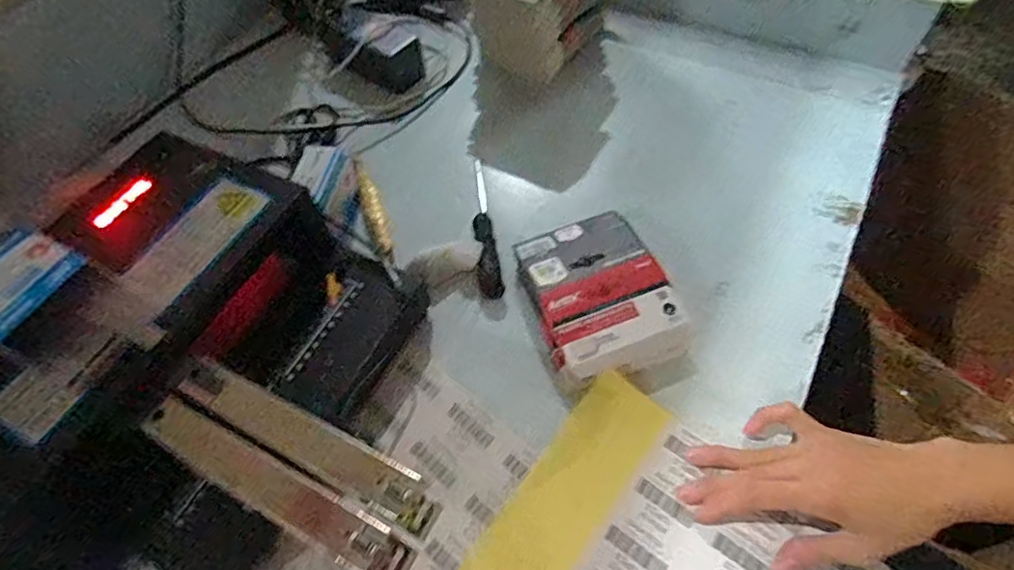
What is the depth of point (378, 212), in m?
0.555
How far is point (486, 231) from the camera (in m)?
0.534
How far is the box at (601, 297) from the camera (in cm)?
47.6
